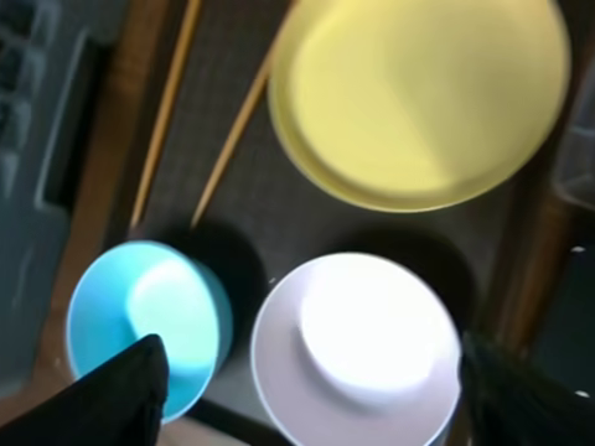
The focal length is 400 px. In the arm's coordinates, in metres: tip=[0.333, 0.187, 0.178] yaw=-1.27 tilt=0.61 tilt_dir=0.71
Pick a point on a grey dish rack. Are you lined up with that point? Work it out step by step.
Grey dish rack: pixel (1, 60)
Spot straight below the gripper: (376, 308)
Offset right in the image ≈ -0.246 m
Offset up in the image ≈ 0.166 m
Image right, in the arm's axes = (cos(yaw), sin(yaw)) = (cos(-1.27), sin(-1.27)) = (0.296, -0.955)
Image up, in the arm's axes = (-sin(yaw), cos(yaw)) = (0.955, 0.296)
Move = offset right * image right + offset up * image up = -0.246 * (0.296, -0.955) + 0.166 * (0.955, 0.296) = (0.086, 0.284) m
Goal = tip + move = (0.333, 0.187) + (0.086, 0.284) = (0.419, 0.471) m
Length of the move = sqrt(0.086^2 + 0.284^2) = 0.297 m
Lined up (within 0.02 m)? 0.297 >= 0.02, so no
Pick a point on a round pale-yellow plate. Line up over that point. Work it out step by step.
Round pale-yellow plate: pixel (420, 82)
Spot straight below the gripper: (376, 308)
Offset right in the image ≈ 0.031 m
Offset up in the image ≈ 0.152 m
Image right, in the arm's axes = (cos(yaw), sin(yaw)) = (cos(-1.27), sin(-1.27)) = (0.296, -0.955)
Image up, in the arm's axes = (-sin(yaw), cos(yaw)) = (0.955, 0.296)
Move = offset right * image right + offset up * image up = 0.031 * (0.296, -0.955) + 0.152 * (0.955, 0.296) = (0.154, 0.015) m
Goal = tip + move = (0.333, 0.187) + (0.154, 0.015) = (0.487, 0.202) m
Length of the move = sqrt(0.154^2 + 0.015^2) = 0.155 m
Lined up before the move (within 0.02 m)? 0.155 >= 0.02, so no
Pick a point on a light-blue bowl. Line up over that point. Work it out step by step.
Light-blue bowl: pixel (148, 291)
Spot straight below the gripper: (376, 308)
Offset right in the image ≈ -0.176 m
Offset up in the image ≈ 0.006 m
Image right, in the arm's axes = (cos(yaw), sin(yaw)) = (cos(-1.27), sin(-1.27)) = (0.296, -0.955)
Image up, in the arm's axes = (-sin(yaw), cos(yaw)) = (0.955, 0.296)
Move = offset right * image right + offset up * image up = -0.176 * (0.296, -0.955) + 0.006 * (0.955, 0.296) = (-0.046, 0.170) m
Goal = tip + move = (0.333, 0.187) + (-0.046, 0.170) = (0.287, 0.357) m
Length of the move = sqrt((-0.046)^2 + 0.170^2) = 0.176 m
Lined up before the move (within 0.02 m)? 0.176 >= 0.02, so no
